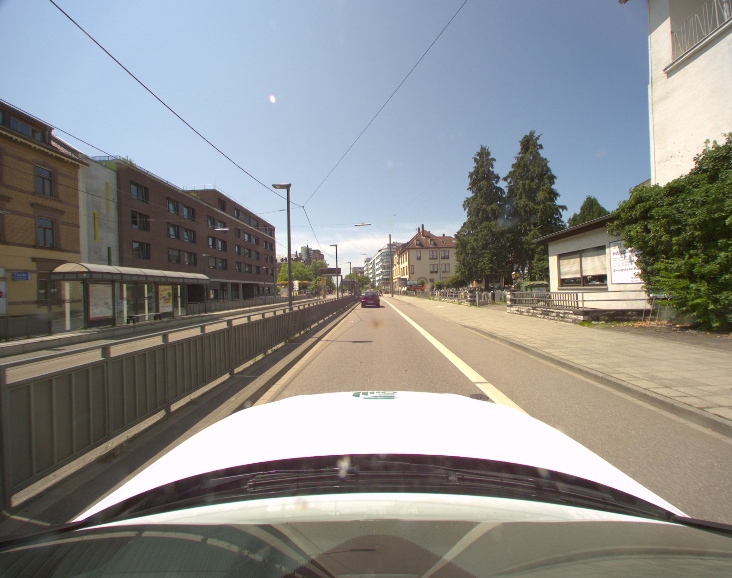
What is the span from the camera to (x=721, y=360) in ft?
15.1

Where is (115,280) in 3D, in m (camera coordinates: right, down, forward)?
(-13.42, -0.34, 14.37)

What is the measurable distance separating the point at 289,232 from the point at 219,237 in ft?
129

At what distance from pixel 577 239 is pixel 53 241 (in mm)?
33546

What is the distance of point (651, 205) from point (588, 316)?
3.51 m

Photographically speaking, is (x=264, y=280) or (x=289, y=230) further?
(x=264, y=280)

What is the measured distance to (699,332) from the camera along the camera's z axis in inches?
260

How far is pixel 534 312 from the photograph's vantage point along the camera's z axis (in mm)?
11373

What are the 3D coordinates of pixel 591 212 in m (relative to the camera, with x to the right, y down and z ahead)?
(18.66, -6.26, 23.24)

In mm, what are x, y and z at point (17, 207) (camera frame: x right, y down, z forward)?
(-23436, -5225, 18177)

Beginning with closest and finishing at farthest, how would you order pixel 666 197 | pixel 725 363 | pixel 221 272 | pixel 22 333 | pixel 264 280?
pixel 725 363 < pixel 666 197 < pixel 22 333 < pixel 221 272 < pixel 264 280

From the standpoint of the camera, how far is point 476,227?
92.6ft

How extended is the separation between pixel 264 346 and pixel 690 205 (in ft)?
35.8

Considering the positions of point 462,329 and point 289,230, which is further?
point 462,329

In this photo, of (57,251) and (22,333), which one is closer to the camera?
(22,333)

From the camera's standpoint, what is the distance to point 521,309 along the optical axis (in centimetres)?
1243

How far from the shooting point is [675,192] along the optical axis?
24.0 ft

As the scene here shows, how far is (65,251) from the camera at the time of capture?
822 inches

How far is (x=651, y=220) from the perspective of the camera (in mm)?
7797

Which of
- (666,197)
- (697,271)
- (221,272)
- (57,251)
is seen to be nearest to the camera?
(697,271)

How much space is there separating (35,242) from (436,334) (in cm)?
2782

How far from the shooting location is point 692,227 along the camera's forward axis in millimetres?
7128

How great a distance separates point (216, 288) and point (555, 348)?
4372 cm
